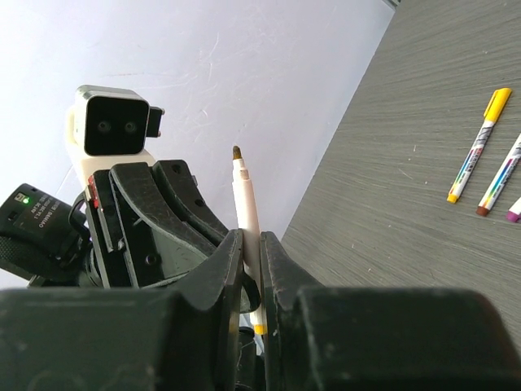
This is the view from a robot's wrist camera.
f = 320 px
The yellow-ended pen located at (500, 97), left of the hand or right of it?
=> Right.
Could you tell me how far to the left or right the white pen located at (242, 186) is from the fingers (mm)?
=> Left by 4 mm.
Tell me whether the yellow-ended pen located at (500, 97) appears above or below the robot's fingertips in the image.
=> Above.
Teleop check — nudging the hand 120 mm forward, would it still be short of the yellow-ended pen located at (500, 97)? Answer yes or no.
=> Yes.
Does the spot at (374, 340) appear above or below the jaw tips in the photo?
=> Below.
